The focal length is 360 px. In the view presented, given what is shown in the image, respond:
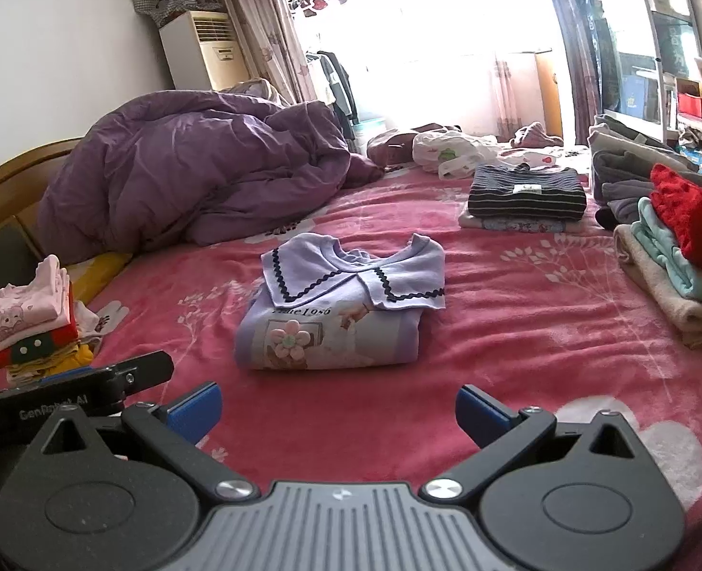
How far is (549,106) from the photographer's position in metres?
2.735

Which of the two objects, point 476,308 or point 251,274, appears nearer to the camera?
point 476,308

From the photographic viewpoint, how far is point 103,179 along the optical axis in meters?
0.780

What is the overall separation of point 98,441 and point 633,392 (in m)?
0.395

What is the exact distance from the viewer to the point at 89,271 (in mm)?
839

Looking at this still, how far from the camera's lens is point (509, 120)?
3027 mm

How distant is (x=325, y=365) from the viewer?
38.3cm

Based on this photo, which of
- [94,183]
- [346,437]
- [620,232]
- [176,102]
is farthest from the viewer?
[176,102]

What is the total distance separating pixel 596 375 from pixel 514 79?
3.586 m

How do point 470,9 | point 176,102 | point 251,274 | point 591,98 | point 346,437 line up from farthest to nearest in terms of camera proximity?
point 470,9 → point 591,98 → point 176,102 → point 251,274 → point 346,437

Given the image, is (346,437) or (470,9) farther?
(470,9)

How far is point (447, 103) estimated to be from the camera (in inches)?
123.59

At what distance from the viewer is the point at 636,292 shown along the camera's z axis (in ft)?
1.171

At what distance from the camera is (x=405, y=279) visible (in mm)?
418

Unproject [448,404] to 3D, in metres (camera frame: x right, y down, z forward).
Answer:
(0.095, 0.115, 0.324)

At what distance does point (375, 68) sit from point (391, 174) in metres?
2.723

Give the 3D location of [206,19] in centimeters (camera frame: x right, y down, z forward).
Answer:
(-90.1, -171.2, 166.1)

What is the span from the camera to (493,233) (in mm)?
552

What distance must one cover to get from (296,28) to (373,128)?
4.348 feet

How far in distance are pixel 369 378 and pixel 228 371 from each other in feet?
0.623

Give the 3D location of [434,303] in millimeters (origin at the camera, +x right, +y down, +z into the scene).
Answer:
(95, 21, 399)

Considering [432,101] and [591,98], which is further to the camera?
[432,101]

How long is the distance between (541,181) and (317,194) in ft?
1.753
